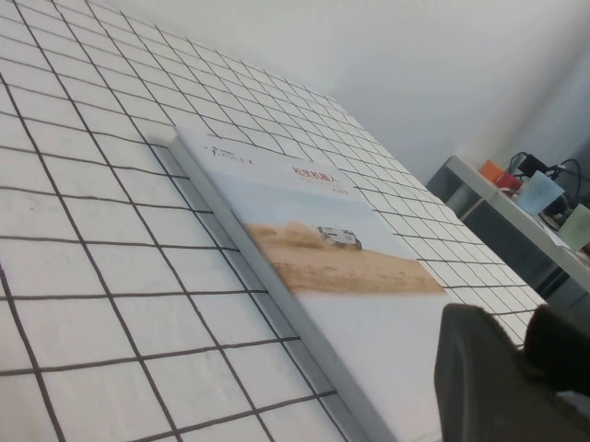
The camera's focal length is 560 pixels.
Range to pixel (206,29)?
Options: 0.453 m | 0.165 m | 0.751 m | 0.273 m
0.751 m
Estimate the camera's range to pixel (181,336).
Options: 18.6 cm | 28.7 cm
28.7 cm
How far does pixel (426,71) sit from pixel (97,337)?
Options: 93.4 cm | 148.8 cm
93.4 cm
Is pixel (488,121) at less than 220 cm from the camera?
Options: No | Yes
Yes
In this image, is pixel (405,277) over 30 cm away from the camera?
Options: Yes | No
Yes
